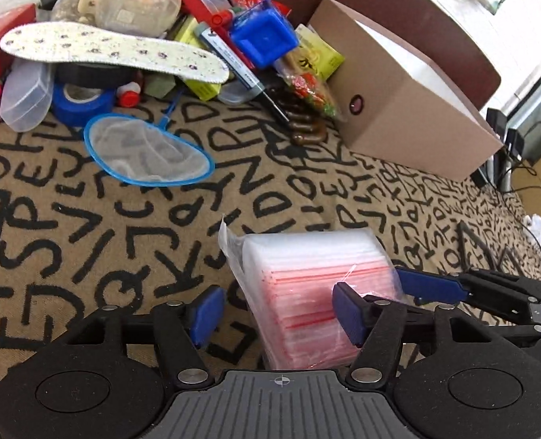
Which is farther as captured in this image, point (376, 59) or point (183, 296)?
point (376, 59)

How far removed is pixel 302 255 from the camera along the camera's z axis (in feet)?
0.55

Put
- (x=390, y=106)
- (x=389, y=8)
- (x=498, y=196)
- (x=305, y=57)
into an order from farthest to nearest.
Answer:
(x=498, y=196), (x=389, y=8), (x=305, y=57), (x=390, y=106)

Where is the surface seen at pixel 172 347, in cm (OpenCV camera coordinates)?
(-2.7, 3.5, 7.2)

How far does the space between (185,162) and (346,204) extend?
15.0cm

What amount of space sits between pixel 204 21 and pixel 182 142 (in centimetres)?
13.6

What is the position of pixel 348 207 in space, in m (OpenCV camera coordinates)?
(0.073, -0.011, 0.270)

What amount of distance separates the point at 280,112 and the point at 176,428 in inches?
11.58

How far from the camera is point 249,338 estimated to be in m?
0.16

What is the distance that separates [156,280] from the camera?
0.16 metres

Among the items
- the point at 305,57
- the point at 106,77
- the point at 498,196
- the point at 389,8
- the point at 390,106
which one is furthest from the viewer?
the point at 498,196

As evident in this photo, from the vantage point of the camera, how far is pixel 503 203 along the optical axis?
57.9 cm

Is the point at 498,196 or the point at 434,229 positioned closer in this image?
the point at 434,229

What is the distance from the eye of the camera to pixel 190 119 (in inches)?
10.01

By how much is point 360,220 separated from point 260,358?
16.4cm

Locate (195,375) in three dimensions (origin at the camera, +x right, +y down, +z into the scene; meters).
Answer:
(-0.018, 0.037, 0.061)

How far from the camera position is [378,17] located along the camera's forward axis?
431 millimetres

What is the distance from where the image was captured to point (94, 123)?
16.9 centimetres

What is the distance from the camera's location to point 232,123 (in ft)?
0.90

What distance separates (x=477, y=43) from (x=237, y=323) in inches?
33.43

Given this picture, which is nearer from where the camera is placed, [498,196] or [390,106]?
[390,106]

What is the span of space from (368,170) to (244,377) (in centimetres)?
30.6

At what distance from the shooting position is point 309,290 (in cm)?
15.6
